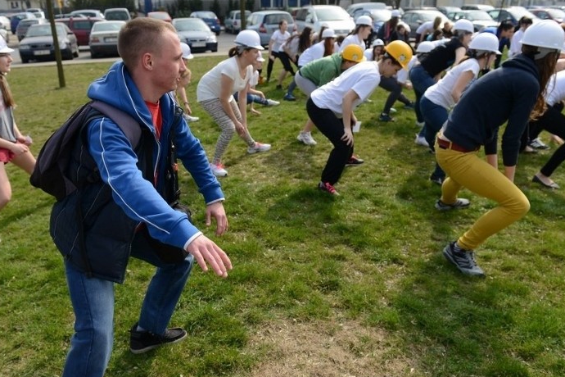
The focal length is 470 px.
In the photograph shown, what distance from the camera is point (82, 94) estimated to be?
11.8 meters

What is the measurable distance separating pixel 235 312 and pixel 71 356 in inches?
57.6

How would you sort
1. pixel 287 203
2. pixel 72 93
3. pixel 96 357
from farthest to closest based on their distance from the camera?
1. pixel 72 93
2. pixel 287 203
3. pixel 96 357

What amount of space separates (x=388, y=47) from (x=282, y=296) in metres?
3.00

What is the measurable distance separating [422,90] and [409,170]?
1937mm

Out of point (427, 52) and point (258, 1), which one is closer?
point (427, 52)

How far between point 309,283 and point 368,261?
2.16 ft

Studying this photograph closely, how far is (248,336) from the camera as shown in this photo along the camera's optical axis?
10.6 feet

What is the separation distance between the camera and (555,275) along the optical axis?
13.2ft

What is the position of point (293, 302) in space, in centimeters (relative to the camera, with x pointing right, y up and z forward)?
(8, -89, 362)

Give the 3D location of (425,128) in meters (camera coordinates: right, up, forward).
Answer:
(2.20, 0.92, 7.34)

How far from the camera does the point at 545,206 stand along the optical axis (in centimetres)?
537

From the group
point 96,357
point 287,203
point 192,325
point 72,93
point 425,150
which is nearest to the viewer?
point 96,357

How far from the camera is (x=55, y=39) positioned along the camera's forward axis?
500 inches

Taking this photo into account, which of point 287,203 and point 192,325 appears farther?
point 287,203

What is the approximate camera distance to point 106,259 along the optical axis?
213cm

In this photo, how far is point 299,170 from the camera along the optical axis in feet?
21.1

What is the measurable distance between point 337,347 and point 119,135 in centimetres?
207

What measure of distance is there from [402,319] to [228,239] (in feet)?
6.17

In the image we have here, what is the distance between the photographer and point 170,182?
2.52 m

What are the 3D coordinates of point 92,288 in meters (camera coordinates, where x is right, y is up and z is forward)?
(-0.90, -0.48, 2.18)

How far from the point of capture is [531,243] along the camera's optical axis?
458 centimetres

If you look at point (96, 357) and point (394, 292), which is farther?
point (394, 292)
